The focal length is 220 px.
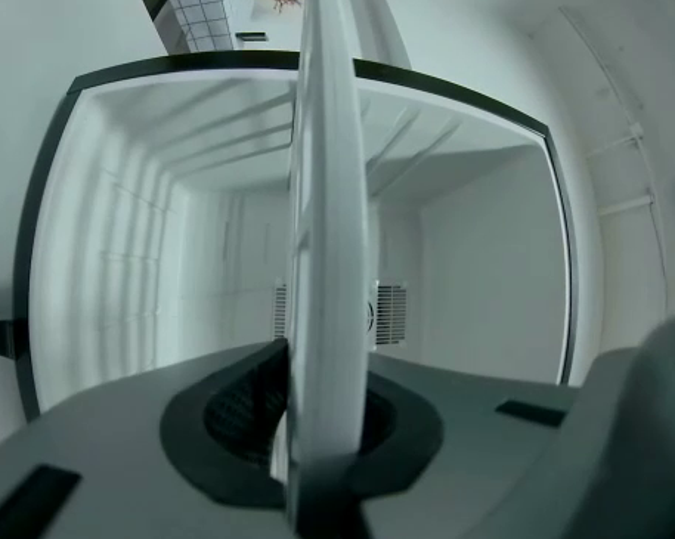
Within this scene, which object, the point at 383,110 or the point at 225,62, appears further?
the point at 383,110

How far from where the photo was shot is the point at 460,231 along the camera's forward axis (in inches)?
11.48

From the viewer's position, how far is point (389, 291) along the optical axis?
34.6cm

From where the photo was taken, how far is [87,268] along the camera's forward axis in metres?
0.113

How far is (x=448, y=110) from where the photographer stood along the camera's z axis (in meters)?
0.140

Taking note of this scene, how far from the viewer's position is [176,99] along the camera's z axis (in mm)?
101

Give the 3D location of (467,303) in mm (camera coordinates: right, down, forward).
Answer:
(169, 47, 285)

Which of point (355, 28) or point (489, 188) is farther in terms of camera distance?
point (355, 28)

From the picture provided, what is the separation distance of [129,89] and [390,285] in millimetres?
375

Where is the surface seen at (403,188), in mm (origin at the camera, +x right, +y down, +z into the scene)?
(94, -109, 295)

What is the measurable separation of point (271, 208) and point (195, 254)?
0.418 feet

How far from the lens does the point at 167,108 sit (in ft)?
0.349

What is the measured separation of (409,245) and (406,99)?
247mm

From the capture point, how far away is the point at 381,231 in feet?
1.122

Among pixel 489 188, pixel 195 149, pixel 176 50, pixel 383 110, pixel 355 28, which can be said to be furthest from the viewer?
pixel 355 28

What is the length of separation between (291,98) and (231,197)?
20.1 cm

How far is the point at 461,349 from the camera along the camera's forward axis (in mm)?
291

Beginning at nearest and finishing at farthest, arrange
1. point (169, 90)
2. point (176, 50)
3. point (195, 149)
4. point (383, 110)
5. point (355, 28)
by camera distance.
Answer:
point (169, 90)
point (383, 110)
point (195, 149)
point (176, 50)
point (355, 28)

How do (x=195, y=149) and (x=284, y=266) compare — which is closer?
(x=195, y=149)

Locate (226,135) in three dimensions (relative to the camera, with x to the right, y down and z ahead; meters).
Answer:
(-0.093, -0.115, 0.153)

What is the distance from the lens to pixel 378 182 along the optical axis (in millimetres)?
276

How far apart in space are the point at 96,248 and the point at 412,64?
1.192 metres
